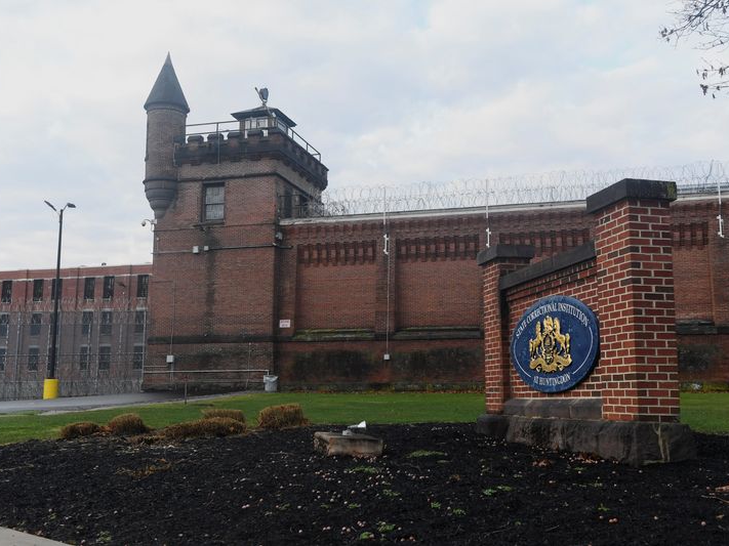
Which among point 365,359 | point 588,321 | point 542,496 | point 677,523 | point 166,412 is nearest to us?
point 677,523

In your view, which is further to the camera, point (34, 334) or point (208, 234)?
point (34, 334)

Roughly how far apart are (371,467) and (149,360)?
26.3 m

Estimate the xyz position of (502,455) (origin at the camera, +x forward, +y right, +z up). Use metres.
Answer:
(7.33, 1.49, -1.96)

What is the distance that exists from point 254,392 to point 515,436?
67.0 ft

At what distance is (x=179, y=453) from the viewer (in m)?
8.89

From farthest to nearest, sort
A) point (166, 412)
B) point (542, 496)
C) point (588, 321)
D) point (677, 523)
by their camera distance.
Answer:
point (166, 412), point (588, 321), point (542, 496), point (677, 523)

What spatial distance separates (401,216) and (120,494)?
78.2 ft

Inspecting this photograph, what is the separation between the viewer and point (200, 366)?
99.2 ft

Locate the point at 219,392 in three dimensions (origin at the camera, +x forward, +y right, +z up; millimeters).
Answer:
(29193, -6123, -5084)

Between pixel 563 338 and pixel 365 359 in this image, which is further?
pixel 365 359

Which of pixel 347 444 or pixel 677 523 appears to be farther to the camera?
pixel 347 444

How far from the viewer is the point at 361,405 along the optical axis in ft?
63.5

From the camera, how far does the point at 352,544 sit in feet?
15.2

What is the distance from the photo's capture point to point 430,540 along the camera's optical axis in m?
4.58

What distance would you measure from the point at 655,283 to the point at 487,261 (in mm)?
3596

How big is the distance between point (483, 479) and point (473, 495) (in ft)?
1.74

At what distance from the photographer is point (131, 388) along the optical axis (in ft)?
118

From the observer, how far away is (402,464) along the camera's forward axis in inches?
276

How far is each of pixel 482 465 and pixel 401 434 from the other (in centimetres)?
286

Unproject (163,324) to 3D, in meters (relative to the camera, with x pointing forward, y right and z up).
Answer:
(31.14, -9.07, -2.31)

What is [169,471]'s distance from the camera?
25.0 ft

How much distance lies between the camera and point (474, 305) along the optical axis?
93.6 feet
